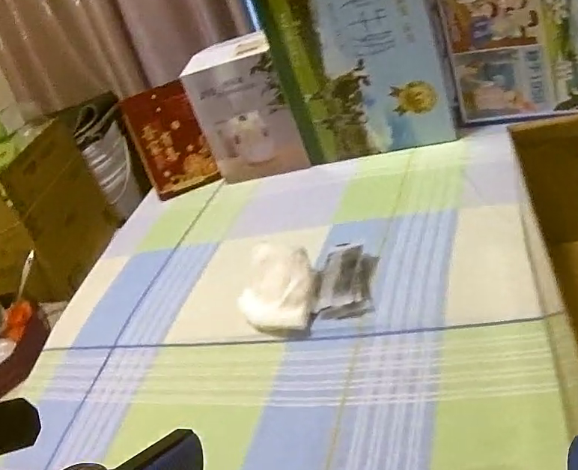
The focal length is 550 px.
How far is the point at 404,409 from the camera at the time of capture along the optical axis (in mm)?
397

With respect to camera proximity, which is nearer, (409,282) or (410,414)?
(410,414)

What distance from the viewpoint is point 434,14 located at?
2.065ft

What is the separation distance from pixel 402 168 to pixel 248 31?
1076mm

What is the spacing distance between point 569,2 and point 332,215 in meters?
0.388

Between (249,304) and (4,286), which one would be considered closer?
(249,304)

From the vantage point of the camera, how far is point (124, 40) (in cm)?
169.3

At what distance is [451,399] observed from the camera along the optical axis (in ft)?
1.271

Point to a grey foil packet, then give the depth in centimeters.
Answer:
[346,282], 51.1 centimeters

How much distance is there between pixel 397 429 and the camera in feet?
1.261

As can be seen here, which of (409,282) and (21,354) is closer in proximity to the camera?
(409,282)

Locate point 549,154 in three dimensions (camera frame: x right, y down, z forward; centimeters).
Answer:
(21.1, -7.1, 42.6)

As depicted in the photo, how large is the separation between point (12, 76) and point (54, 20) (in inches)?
11.44

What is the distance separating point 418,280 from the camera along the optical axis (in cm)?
51.1

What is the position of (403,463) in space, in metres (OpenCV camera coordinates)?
(0.076, 0.156, 0.357)

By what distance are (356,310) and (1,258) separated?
44.66 inches

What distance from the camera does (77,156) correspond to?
156.5 cm

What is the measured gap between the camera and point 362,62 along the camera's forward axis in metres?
0.669
